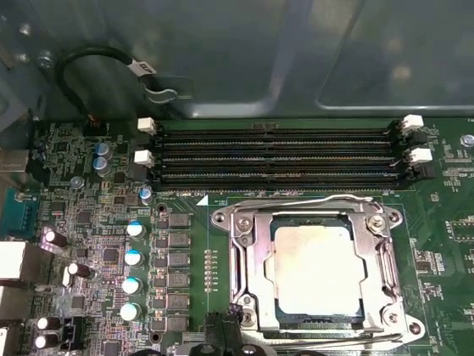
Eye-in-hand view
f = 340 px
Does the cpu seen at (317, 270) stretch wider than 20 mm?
yes
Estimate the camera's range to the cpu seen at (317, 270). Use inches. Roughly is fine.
The cpu seen at (317, 270) sits about 7 in away.
